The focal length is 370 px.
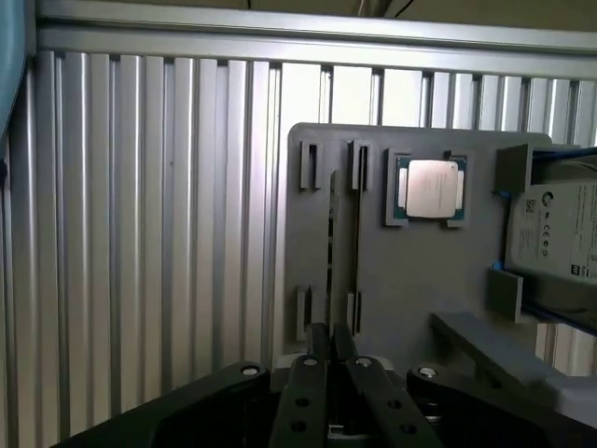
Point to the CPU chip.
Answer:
[430, 189]

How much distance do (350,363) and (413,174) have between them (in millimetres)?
187

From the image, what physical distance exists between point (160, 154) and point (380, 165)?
16.6 centimetres

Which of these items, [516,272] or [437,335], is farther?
[437,335]

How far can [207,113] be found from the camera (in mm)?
279

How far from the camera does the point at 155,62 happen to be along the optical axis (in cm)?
27.3

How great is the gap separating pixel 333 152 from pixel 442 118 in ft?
0.302

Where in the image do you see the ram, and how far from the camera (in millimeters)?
(333, 242), 279 millimeters

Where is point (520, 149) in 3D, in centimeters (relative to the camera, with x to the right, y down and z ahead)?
(15.3, -5.4, 25.1)

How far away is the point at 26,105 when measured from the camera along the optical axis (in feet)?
0.887

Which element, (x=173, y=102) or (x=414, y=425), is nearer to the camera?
(x=414, y=425)

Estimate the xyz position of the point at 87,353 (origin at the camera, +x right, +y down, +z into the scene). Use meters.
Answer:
(-0.165, 0.098, 0.285)

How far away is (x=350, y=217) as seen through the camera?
27.8 centimetres

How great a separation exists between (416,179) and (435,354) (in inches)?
5.48

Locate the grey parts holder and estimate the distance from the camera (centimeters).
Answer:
[410,279], 28.4 centimeters

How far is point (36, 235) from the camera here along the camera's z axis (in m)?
0.278

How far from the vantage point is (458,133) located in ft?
0.914

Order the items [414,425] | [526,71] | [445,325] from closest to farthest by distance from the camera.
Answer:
[414,425] → [445,325] → [526,71]

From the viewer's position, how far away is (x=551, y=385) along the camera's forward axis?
160mm

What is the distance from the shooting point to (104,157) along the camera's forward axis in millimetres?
277
